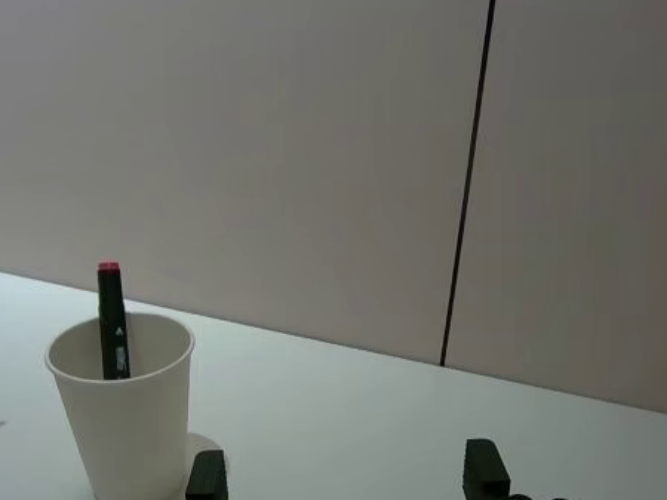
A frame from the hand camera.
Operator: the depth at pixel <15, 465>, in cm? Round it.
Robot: 41 cm
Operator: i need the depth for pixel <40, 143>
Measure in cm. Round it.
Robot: 62 cm
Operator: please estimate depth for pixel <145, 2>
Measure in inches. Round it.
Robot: 21 in
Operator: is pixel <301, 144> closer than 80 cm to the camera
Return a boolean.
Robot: true
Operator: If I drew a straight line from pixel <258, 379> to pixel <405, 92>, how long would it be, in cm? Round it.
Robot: 28 cm
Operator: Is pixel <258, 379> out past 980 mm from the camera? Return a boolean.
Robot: false
